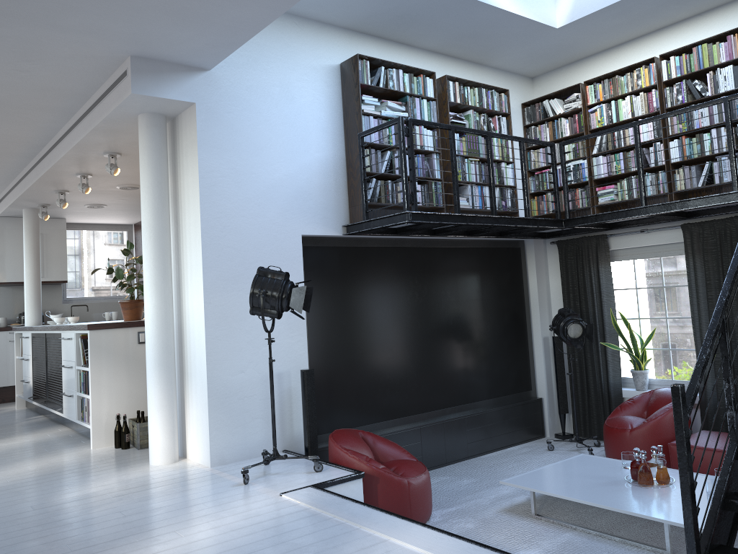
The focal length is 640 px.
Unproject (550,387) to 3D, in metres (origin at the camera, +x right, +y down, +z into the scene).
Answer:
(2.24, 1.67, 7.88)

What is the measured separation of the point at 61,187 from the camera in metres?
8.47

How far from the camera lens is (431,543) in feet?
10.6

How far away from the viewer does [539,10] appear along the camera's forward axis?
6589 mm

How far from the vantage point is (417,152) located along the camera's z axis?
6.62 m

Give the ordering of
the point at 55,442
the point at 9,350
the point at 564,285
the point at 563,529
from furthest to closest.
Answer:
the point at 9,350
the point at 564,285
the point at 55,442
the point at 563,529

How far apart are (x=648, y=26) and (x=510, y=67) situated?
1.61m

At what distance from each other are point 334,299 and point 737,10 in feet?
16.1

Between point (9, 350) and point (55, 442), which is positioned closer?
point (55, 442)

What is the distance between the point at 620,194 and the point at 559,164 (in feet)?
3.05

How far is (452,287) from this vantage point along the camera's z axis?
7181mm

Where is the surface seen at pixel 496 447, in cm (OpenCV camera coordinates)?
(144, 222, 724)

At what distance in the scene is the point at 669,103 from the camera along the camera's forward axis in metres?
6.60

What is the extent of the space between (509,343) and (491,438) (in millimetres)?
1150

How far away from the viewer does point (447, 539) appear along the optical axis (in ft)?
10.7

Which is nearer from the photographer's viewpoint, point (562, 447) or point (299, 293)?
point (299, 293)

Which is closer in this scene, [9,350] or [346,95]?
[346,95]

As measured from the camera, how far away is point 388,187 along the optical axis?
6.25 meters

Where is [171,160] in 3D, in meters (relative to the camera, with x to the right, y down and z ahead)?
(-1.80, -0.83, 5.81)

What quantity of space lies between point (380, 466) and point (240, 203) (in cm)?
247

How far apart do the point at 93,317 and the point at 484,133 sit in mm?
8449

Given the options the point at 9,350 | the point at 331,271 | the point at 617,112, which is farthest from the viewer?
the point at 9,350

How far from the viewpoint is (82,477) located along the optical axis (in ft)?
16.6
